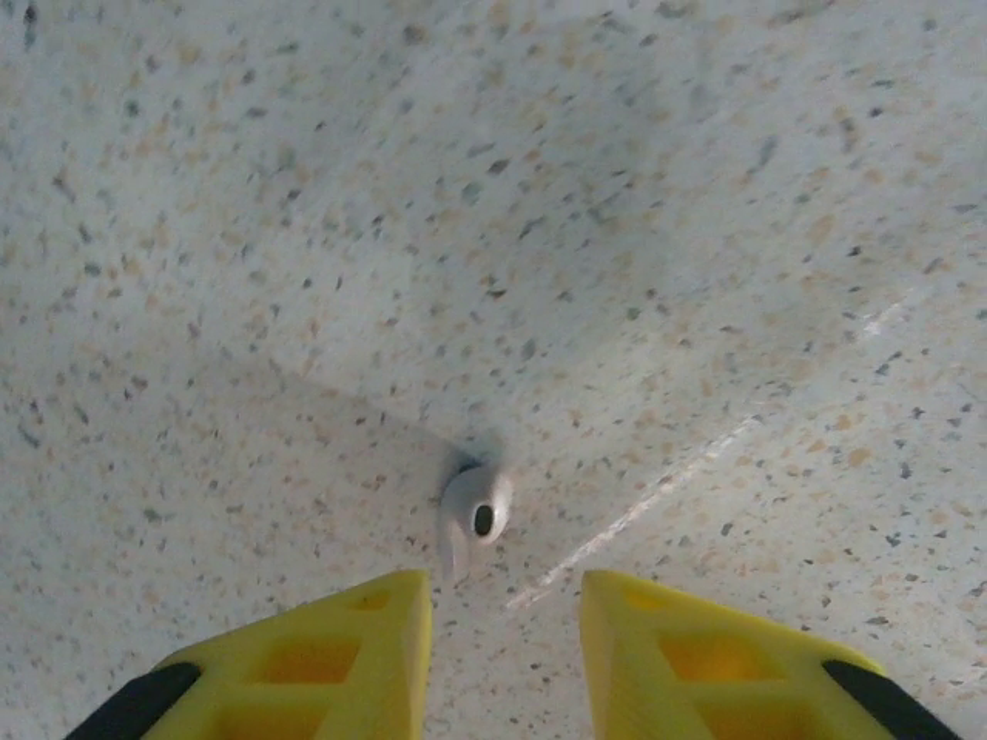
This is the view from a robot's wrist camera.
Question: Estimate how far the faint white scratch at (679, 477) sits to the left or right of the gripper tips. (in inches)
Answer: right by 1.4

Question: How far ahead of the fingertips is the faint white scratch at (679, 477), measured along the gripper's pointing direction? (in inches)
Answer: 1.4

